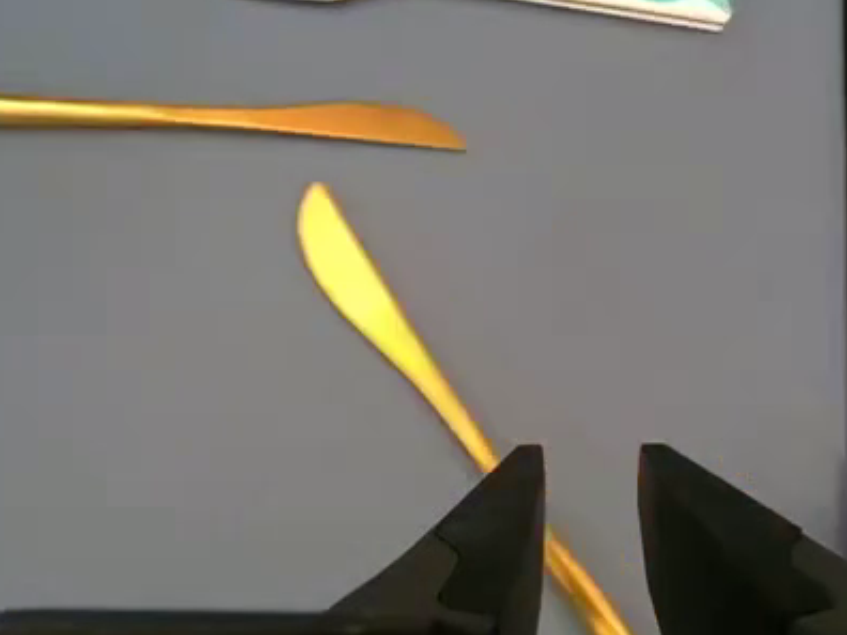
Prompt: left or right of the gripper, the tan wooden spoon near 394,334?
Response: left

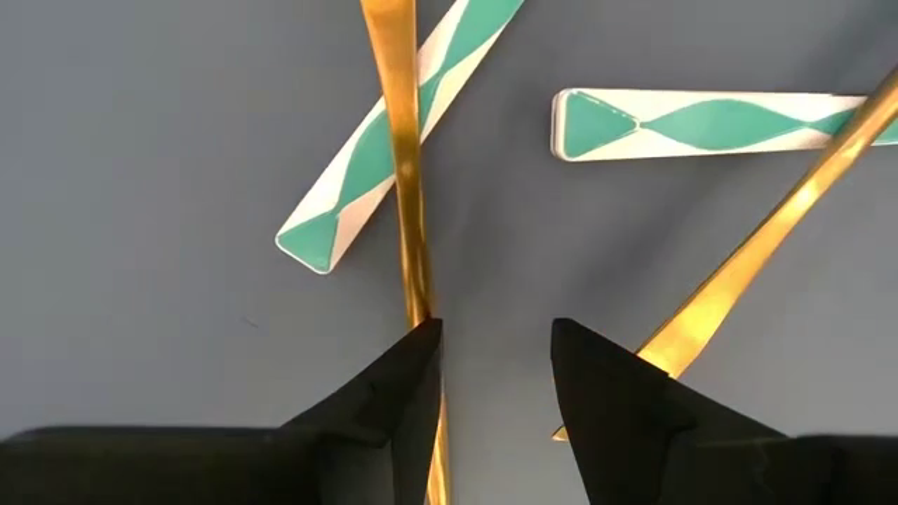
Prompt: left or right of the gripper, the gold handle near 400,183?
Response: left

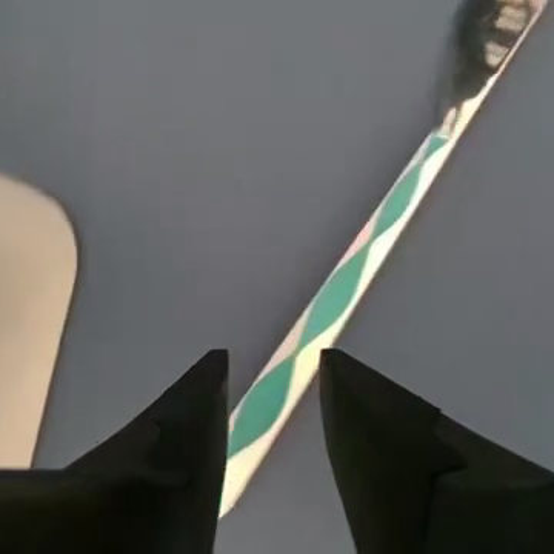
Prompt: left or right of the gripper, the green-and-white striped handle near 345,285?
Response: right

